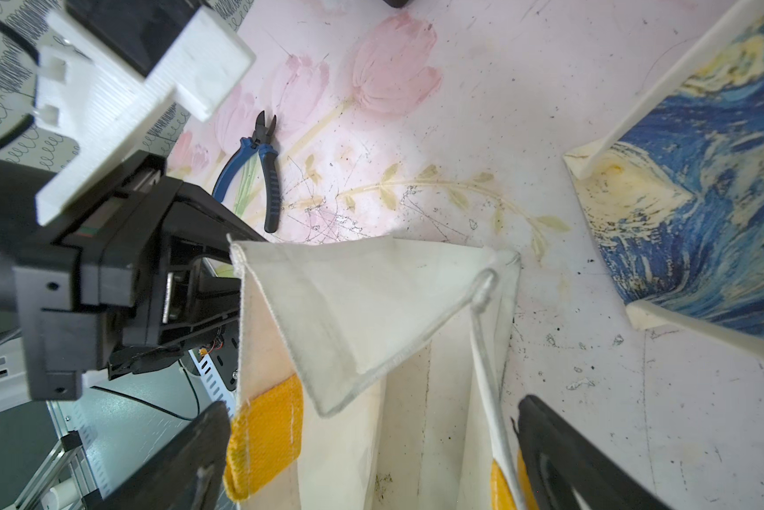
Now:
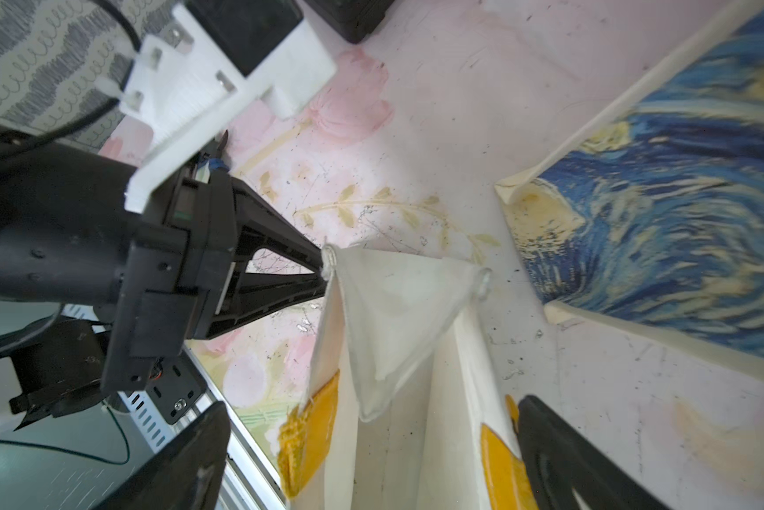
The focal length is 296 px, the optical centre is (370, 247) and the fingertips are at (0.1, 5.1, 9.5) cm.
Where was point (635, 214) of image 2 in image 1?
out of view
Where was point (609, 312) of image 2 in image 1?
[722, 321]
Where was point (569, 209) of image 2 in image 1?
[667, 182]
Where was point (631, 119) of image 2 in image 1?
out of view
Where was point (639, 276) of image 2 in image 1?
out of view
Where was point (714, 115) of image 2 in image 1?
out of view
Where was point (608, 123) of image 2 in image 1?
[728, 43]
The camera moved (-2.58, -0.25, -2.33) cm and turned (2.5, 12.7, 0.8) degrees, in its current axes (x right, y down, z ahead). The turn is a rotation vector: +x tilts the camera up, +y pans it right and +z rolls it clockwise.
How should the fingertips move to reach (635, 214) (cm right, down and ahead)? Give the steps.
Same point in image 1: out of view, so can't triangulate
Estimated depth ≈ 20.4 cm
Right of the camera ≈ 18.3 cm
Down from the camera ≈ -2.1 cm
From the fingertips = (right, down, depth) - fingertips = (18.3, -2.1, 20.4) - (0.1, 5.1, 9.5) = (18.2, -7.2, 10.9) cm
Between the fingers? no
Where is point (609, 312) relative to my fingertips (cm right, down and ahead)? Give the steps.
Same point in image 1: (722, 321)
Lens distortion: small
With the camera's turn undone = (722, 321) rotated by (-2.5, -12.7, -0.8) degrees = (598, 316)
Disparity in x = 598 - 609 = -11 px
Pixels from centre = 598 - 370 = 228 px
Depth = (focal length · move right - pixels from centre · move ahead) / disparity = (296 · (-2.58) - 228 · (-2.33)) / (-11) = (-763.68 - (-531.24)) / (-11) = -232.44 / (-11) = 21.1 cm
Right of the camera ≈ 17.1 cm
Down from the camera ≈ 4.4 cm
From the fingertips = (right, down, depth) - fingertips = (17.1, 4.4, 21.1) - (0.1, 5.1, 9.5) = (17.0, -0.7, 11.6) cm
Between the fingers? no
